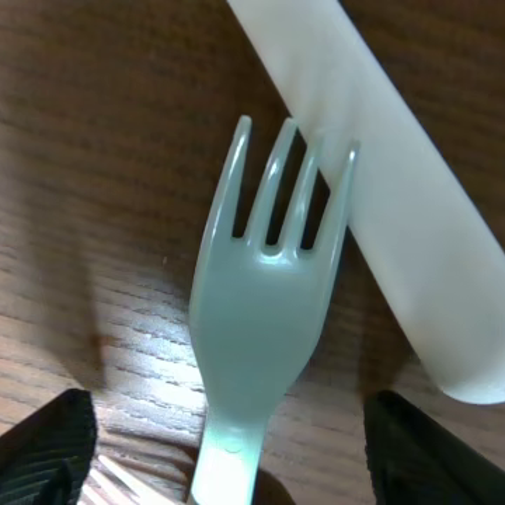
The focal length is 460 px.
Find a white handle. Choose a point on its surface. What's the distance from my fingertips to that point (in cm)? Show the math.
Where the fingertips would meet: at (217, 414), depth ≈ 9.5 cm
White handle: at (450, 285), depth ≈ 8.2 cm
Forward = object depth − fingertip depth = 8.2 − 9.5 = -1.3 cm
Right of the fingertips ≈ 4.3 cm
Down from the fingertips ≈ -2.8 cm
Straight-line distance = √(forward² + right² + down²) = √((-1.3)² + 4.3² + (-2.8)²) = 5.3 cm
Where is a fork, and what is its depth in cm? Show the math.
Pixel: (264, 285)
Edges: (191, 299), (320, 329)
Apparent span = √((320 − 191)² + (329 − 299)²) = 132 px
Real span ≈ 2.5 cm
Distance from the camera = focal length × real span / apparent span = 460 × 2.5 / 132 = 8.7 cm
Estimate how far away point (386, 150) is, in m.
0.076
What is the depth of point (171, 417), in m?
0.105
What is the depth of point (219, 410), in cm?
9.7
